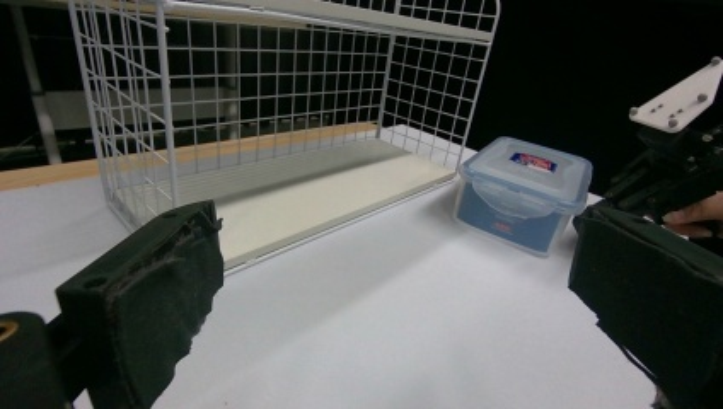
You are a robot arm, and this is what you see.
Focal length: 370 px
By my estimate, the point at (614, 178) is 38.1 cm from the camera.
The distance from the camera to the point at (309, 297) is 28.3 cm.
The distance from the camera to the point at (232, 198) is 37.2 cm.
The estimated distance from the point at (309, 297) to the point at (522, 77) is 69.4 cm.
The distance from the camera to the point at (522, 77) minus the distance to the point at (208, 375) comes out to 55.0 cm.
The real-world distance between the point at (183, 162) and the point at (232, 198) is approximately 13.9 cm.
